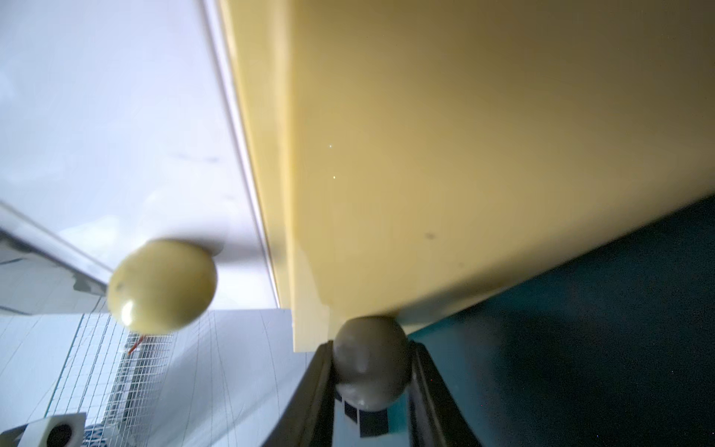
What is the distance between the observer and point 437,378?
73 mm

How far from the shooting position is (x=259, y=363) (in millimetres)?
568

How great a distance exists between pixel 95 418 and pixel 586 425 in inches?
28.80

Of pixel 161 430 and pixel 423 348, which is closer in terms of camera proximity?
pixel 423 348

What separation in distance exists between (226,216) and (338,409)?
0.755 feet

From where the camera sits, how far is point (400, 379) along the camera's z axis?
81 millimetres

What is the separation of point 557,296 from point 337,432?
0.798ft

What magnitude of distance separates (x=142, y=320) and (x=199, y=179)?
0.152 ft

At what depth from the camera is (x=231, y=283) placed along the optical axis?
0.12 meters

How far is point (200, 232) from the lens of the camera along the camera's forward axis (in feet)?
0.26

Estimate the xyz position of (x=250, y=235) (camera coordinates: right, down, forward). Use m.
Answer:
(-0.037, 0.005, 0.082)

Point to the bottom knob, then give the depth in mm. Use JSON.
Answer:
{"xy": [369, 371], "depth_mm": 80}

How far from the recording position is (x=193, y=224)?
75mm

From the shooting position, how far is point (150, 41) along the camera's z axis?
36mm

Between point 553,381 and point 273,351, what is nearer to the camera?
point 553,381

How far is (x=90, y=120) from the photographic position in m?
0.04

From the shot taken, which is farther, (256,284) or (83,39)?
(256,284)

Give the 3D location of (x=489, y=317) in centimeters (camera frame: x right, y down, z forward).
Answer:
(4.3, 3.1, 8.4)
